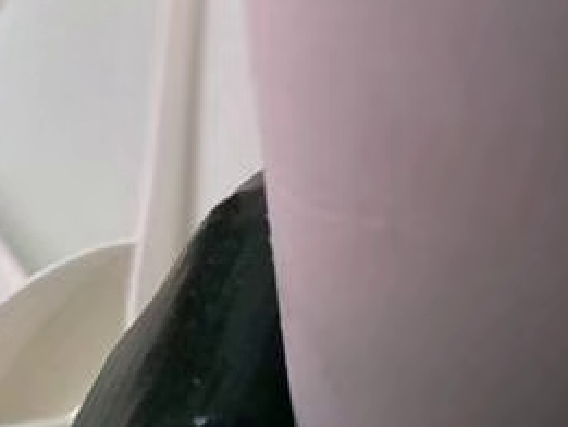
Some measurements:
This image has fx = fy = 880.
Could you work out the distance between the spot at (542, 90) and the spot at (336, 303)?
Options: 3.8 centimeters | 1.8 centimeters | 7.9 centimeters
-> 1.8 centimeters
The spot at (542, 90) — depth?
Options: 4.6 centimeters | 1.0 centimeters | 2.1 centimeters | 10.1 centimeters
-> 4.6 centimeters
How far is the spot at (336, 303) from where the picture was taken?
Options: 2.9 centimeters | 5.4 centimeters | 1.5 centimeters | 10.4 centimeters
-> 5.4 centimeters
